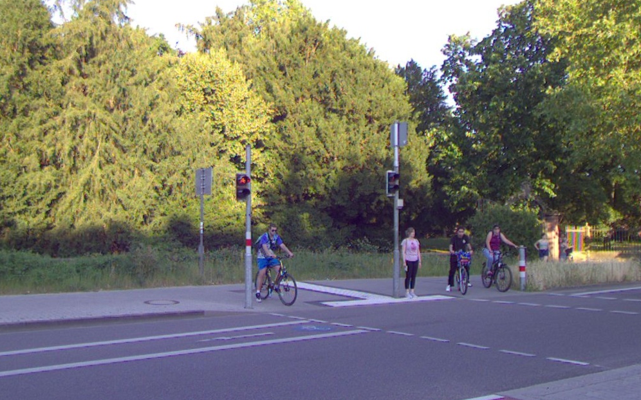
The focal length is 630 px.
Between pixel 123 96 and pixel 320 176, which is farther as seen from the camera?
pixel 320 176

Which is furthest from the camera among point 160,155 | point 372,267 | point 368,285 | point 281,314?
point 160,155

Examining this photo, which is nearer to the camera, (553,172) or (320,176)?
(320,176)

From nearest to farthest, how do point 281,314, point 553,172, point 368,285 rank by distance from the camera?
point 281,314, point 368,285, point 553,172

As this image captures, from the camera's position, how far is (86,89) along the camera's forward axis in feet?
113

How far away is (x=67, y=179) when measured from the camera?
33711 mm

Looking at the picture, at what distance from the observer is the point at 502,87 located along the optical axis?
175 feet

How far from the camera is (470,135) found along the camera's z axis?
50216 mm

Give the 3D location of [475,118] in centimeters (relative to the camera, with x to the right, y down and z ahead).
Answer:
(1122, -582, 4953)

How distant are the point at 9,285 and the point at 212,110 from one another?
79.7ft

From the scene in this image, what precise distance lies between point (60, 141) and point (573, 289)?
26167 mm

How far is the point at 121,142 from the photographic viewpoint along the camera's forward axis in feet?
115

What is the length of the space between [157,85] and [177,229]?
9.72 m

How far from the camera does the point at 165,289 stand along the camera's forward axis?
605 inches

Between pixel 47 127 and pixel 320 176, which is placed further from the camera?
pixel 320 176

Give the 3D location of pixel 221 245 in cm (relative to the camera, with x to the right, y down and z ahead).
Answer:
(-452, 202, 2848)

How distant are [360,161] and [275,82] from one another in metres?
7.22

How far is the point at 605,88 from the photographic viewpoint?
2713 cm

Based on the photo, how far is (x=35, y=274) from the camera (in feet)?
50.7

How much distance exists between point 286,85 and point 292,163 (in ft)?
15.9

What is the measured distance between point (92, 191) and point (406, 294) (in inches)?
903

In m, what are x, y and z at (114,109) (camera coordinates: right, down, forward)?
(-11.68, -4.97, 34.74)

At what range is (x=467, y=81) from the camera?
49466 millimetres
